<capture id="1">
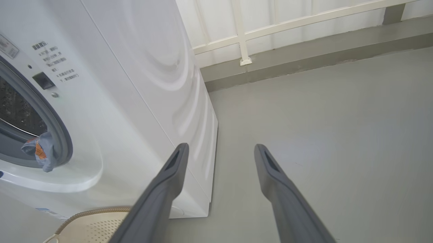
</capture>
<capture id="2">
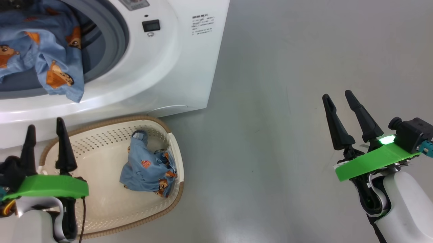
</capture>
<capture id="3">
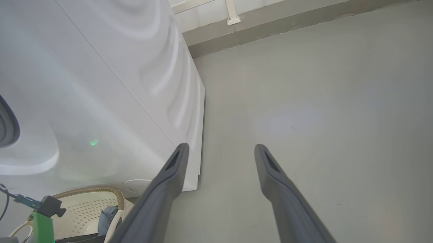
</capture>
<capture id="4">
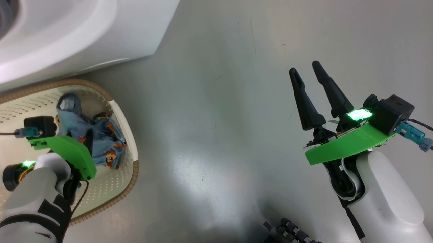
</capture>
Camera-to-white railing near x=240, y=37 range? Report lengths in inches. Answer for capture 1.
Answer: 30.3
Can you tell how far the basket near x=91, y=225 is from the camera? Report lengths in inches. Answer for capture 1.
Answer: 15.3
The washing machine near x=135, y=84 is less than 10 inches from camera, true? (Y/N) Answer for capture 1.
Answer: Y.
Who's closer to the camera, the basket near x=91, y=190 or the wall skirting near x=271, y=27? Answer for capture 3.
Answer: basket
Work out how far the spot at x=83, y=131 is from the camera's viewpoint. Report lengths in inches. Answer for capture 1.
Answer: 8.8
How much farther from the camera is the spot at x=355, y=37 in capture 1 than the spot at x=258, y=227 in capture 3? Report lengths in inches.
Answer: 17.1
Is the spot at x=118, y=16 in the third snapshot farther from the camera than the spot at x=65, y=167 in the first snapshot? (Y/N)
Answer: N.
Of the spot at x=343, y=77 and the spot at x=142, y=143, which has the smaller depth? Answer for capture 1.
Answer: spot at x=142, y=143
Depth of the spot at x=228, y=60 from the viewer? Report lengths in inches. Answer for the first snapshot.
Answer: 35.3
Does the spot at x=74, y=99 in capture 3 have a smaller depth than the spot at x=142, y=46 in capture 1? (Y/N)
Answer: Y.
